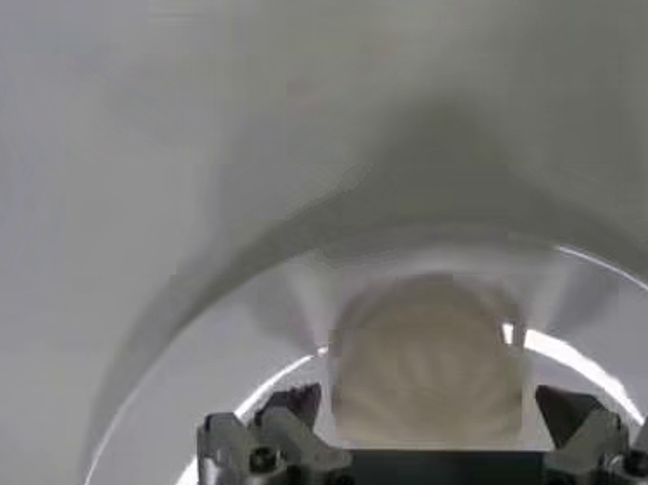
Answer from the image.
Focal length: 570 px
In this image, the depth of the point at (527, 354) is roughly nine inches.
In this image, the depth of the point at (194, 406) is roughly ten inches.
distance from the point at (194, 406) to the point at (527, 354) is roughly six inches
